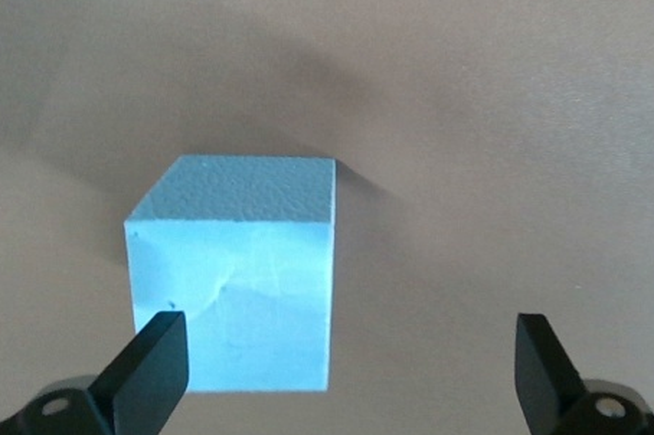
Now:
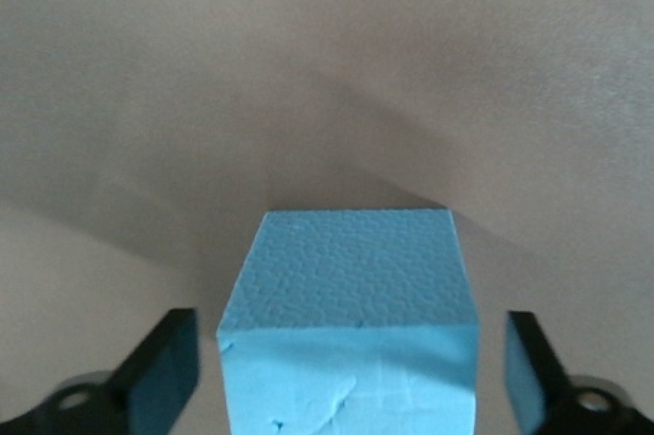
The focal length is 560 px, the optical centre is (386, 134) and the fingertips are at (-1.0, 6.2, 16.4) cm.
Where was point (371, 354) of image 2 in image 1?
[246, 245]
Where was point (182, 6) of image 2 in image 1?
out of view
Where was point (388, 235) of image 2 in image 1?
[278, 171]
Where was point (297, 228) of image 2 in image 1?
[205, 165]
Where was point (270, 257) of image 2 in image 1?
[177, 181]
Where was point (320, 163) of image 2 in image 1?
[228, 115]
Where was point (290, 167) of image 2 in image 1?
[203, 117]
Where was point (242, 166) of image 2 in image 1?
[163, 114]
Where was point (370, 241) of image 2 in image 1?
[262, 174]
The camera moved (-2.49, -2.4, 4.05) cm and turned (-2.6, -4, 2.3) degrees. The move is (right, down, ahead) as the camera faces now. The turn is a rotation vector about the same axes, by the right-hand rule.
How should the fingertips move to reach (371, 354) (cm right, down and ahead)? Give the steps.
Same point in image 1: (246, 245)
Lens distortion: small
With the camera's turn undone = (246, 245) rotated by (2.6, 4, -2.3) degrees = (292, 222)
Parallax in y = 222 − 354 = -132 px
Pixels from centre = 222 − 134 = 88 px
Depth = (focal length × move down − pixels from centre × move ahead) ÷ parallax = (560 × (-2.4) − 88 × 4.05) ÷ (-132) = (-1344 − 356.4) ÷ (-132) = -1700.4 ÷ (-132) = 12.9 cm
Right of the camera = (x − centre x) × depth ÷ focal length = (371 − 386) × 12.9 ÷ 560 = -0.3 cm
Down from the camera = (y − centre y) × depth ÷ focal length = (354 − 134) × 12.9 ÷ 560 = 5.1 cm
Offset = (right, down, depth) − fingertips = (-0.3, 5.1, 12.9) − (-1.0, 6.2, 16.4) = (0.7, -1.1, -3.5) cm
Between the fingers? maybe
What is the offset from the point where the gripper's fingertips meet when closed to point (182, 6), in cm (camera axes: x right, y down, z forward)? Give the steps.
Same point in image 1: out of view, so can't triangulate
Depth ≈ 16.0 cm
Right of the camera = (x − centre x) × depth ÷ focal length = (182 − 386) × 16.0 ÷ 560 = -5.8 cm
Down from the camera = (y − centre y) × depth ÷ focal length = (6 − 134) × 16.0 ÷ 560 = -3.7 cm
Offset = (right, down, depth) − fingertips = (-5.8, -3.7, 16.0) − (-1.0, 6.2, 16.4) = (-4.8, -9.9, -0.4) cm
Between the fingers? no
